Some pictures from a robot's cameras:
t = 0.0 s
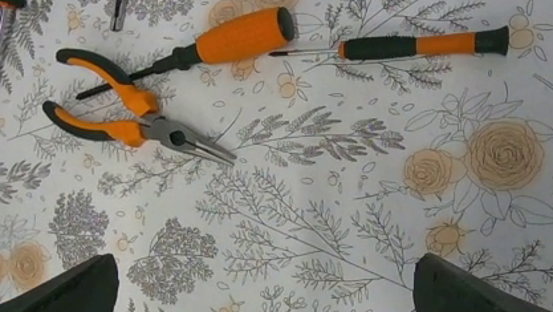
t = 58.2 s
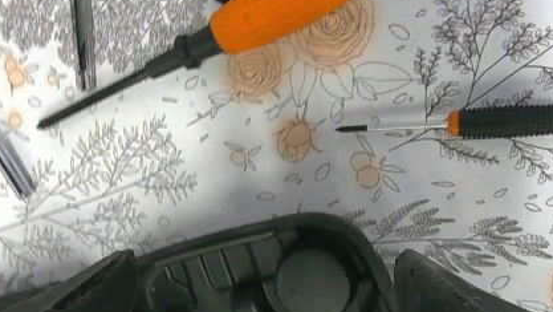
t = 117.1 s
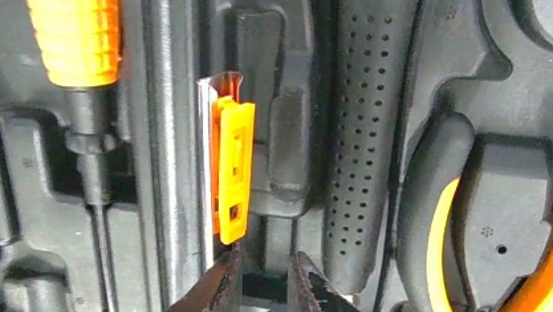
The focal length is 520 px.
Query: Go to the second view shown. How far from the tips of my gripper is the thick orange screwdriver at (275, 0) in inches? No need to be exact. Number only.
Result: 5
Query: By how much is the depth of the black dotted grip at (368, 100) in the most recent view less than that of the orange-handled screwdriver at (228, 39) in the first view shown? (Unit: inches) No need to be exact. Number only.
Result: 7
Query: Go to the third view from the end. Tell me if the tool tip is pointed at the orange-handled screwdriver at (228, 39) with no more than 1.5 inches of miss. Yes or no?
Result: No
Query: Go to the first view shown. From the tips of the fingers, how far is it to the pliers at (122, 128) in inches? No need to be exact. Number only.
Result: 10
